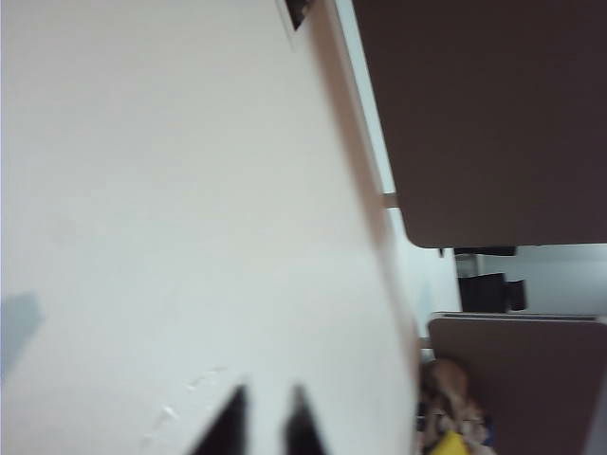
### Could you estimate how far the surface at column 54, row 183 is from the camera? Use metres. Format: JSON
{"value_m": 0.162}

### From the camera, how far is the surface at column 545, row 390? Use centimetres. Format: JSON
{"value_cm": 90.5}

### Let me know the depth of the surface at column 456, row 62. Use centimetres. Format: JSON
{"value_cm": 47.3}

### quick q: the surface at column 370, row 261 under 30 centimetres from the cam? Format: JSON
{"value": false}

